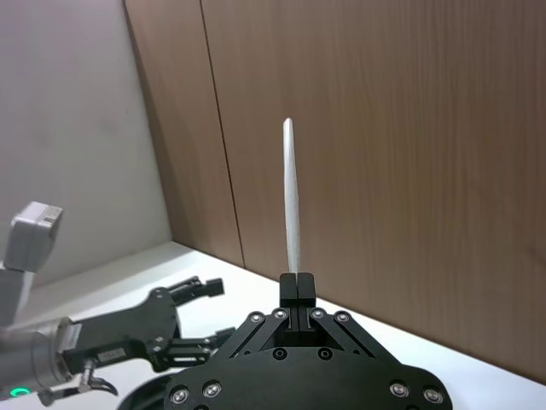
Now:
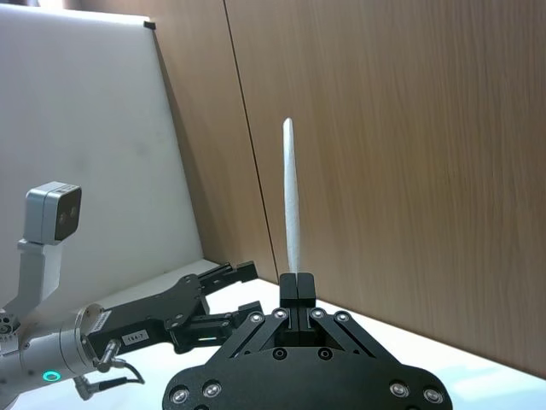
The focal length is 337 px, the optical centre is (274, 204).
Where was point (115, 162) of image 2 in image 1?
[80, 138]
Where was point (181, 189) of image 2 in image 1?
[150, 169]
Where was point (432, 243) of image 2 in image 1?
[390, 228]
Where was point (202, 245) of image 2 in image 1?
[171, 226]
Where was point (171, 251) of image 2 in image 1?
[139, 232]
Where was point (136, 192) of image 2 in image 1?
[102, 170]
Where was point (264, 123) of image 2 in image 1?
[233, 104]
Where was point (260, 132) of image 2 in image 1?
[229, 113]
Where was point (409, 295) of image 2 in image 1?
[367, 279]
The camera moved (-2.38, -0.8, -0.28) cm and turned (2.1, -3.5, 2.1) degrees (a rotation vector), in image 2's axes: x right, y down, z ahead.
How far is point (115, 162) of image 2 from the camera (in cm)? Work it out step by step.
Match in image 1: (80, 138)
Lens distortion: small
Corrected for the turn = (80, 138) rotated by (-2.1, 3.5, -2.1) degrees = (106, 159)
Shift in x = 106 - 115 = -9 px, too small to triangulate
Estimated depth ~ 81.9 cm
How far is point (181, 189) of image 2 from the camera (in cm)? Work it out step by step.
Match in image 1: (150, 169)
Lens distortion: small
Corrected for the turn = (150, 169) rotated by (-2.1, 3.5, -2.1) degrees = (172, 186)
Shift in x = 172 - 181 = -9 px, too small to triangulate
Estimated depth ~ 94.3 cm
